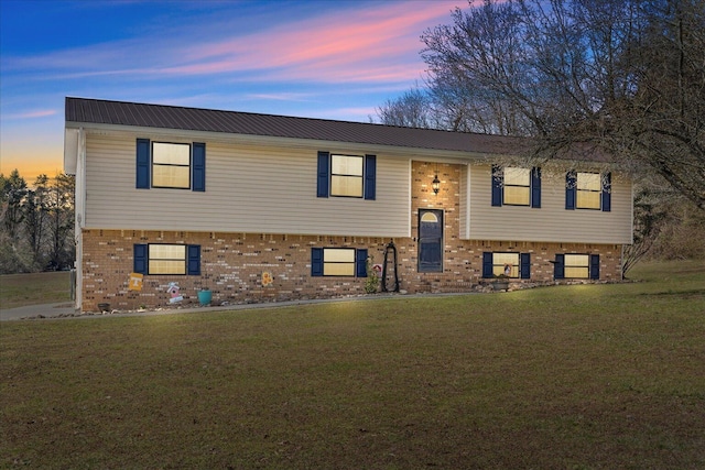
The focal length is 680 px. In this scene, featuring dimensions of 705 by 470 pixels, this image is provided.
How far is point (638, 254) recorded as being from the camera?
28.4 meters

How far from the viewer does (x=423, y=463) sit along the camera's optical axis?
19.6 feet

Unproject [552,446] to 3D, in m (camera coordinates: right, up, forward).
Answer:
(1.86, -1.97, 6.33)

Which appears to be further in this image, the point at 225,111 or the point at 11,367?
the point at 225,111

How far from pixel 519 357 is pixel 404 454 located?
4.20 m

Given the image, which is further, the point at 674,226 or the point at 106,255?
the point at 674,226

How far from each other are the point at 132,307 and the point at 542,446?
1470 centimetres

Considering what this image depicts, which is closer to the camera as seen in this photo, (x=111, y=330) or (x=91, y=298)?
(x=111, y=330)

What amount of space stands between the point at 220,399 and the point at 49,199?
153 ft

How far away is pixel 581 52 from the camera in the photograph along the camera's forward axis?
12.0 metres

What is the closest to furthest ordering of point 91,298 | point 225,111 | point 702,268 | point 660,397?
1. point 660,397
2. point 91,298
3. point 225,111
4. point 702,268

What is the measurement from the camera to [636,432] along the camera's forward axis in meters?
6.71

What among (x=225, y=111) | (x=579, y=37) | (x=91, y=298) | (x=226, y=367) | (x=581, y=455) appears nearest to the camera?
(x=581, y=455)

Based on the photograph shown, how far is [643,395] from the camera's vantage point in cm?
786

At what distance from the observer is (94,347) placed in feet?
38.6

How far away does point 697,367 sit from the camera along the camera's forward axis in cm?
902

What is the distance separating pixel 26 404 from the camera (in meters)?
8.23

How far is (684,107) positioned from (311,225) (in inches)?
461

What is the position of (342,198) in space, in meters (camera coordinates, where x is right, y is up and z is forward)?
(-0.32, 1.10, 20.59)

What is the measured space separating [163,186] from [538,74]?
10686 mm

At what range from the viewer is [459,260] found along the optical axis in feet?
73.3

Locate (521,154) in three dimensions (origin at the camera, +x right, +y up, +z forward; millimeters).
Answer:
(3579, 1702, 14422)

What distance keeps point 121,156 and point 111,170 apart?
45 cm
